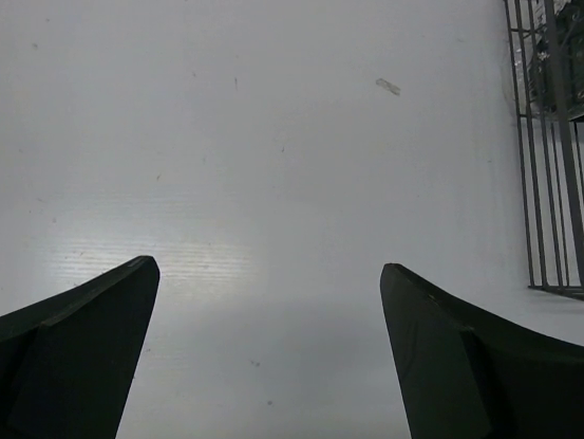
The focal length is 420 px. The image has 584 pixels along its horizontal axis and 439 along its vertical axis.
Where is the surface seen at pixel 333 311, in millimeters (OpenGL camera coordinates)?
(42, -93, -422)

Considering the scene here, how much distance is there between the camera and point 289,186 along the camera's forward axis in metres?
0.439

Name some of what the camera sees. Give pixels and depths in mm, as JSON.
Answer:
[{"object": "dish rack", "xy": [568, 176], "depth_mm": 377}]

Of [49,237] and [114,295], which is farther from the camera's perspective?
[49,237]

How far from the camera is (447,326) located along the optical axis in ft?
0.294

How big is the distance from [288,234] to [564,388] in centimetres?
37.9

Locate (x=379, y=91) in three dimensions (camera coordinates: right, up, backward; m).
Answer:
(0.099, 0.145, -0.473)

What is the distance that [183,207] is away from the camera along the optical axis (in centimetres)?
42.0

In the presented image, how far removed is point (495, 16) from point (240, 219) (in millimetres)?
404

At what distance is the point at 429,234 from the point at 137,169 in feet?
1.032

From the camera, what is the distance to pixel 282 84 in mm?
459

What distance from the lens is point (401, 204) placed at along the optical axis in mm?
452

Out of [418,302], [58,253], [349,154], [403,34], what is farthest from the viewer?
[403,34]

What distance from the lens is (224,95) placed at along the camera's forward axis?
0.448 meters

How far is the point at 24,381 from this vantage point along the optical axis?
0.075 m

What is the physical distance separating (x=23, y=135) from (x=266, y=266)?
0.279 meters

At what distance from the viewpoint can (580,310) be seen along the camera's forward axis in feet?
1.505

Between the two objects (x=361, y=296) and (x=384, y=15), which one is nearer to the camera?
(x=361, y=296)
